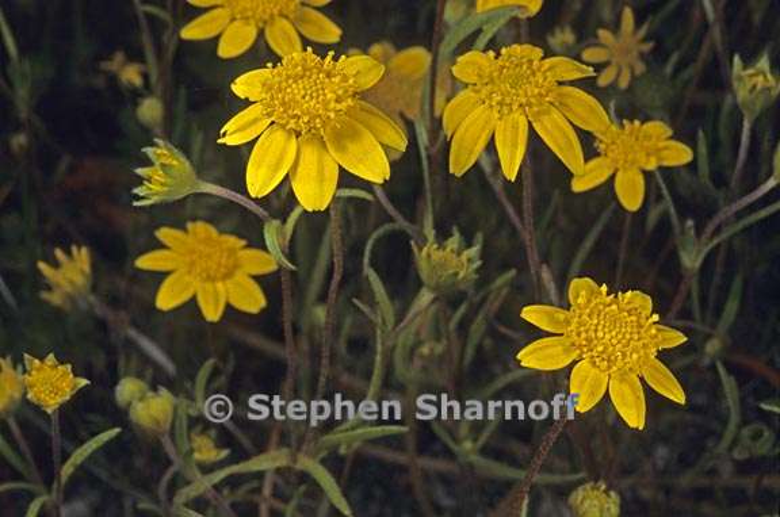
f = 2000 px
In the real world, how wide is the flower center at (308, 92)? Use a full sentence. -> The breadth of the flower center at (308, 92) is about 1.1 cm.
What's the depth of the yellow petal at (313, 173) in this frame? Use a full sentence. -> By my estimate, the yellow petal at (313, 173) is 22.7 cm from the camera.
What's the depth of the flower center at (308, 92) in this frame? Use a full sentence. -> The flower center at (308, 92) appears at a camera distance of 22.9 cm.
